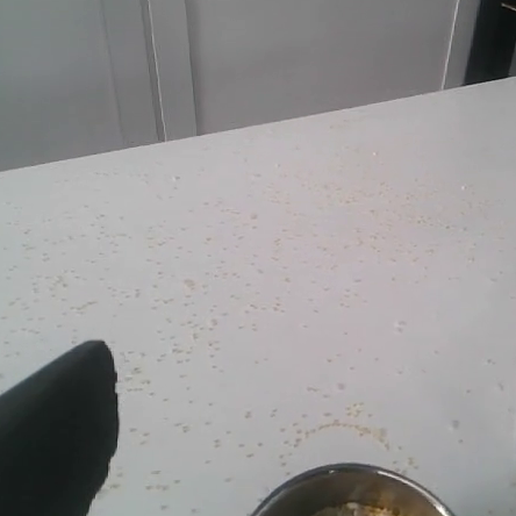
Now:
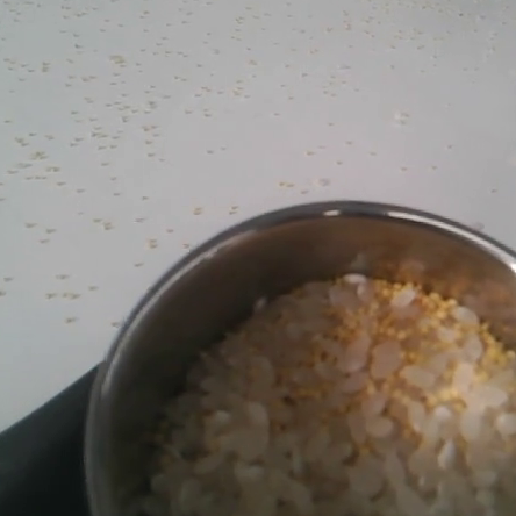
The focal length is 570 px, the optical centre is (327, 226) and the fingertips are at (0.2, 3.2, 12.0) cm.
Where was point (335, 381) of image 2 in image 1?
out of view
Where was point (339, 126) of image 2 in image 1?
[352, 335]
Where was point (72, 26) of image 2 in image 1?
[155, 254]
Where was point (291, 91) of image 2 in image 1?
[315, 304]
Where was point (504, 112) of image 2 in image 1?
[479, 317]
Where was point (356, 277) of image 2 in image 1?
[353, 504]
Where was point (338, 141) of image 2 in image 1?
[351, 349]
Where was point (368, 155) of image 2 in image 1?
[374, 360]
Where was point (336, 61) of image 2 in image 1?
[350, 275]
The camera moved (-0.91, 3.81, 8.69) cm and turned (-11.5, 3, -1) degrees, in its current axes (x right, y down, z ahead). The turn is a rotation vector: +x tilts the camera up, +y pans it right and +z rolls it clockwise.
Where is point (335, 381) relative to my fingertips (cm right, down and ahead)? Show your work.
Same point in image 1: out of view, so can't triangulate
Depth ≈ 8.4 cm
Right of the camera = (x − centre x) × depth / focal length = (335 − 327) × 8.4 / 570 = 0.1 cm
Down from the camera = (y − centre y) × depth / focal length = (381 − 226) × 8.4 / 570 = 2.3 cm
From the fingertips = (right, down, depth) − fingertips = (0.1, 2.3, 8.4) − (0.2, 3.2, 12.0) = (-0.1, -0.9, -3.6) cm
If I closed now, would that point be between the fingertips? no
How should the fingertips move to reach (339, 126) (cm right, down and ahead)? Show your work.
Same point in image 1: (352, 335)
Lens distortion: small
Corrected for the turn = (352, 335) rotated by (11.5, -3, 1) degrees = (321, 219)
Parallax in y = 219 − 126 = 93 px
Pixels from centre = 219 − 226 = -7 px
Depth = (focal length × move down − pixels from centre × move ahead) / parallax = (570 × 3.81 − (-7) × 8.69) / 93 = (2171.7 − (-60.83)) / 93 = 2232.53 / 93 = 24.0 cm
Right of the camera = (x − centre x) × depth / focal length = (339 − 327) × 24.0 / 570 = 0.5 cm
Down from the camera = (y − centre y) × depth / focal length = (126 − 226) × 24.0 / 570 = -4.2 cm
From the fingertips = (right, down, depth) − fingertips = (0.5, -4.2, 24.0) − (0.2, 3.2, 12.0) = (0.3, -7.4, 12.0) cm
If I closed now, would that point be between the fingertips? no
